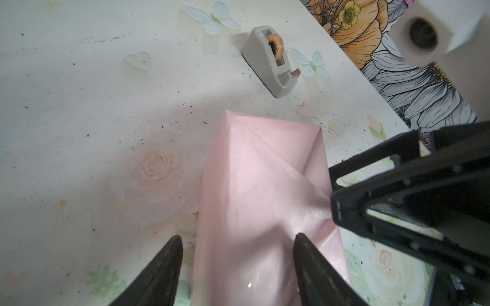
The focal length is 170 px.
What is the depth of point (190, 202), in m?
0.208
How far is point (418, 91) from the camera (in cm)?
47.0
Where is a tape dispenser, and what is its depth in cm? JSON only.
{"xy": [273, 60], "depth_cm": 30.6}
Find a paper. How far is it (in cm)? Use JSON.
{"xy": [259, 172], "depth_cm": 10.7}
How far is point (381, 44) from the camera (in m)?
0.487
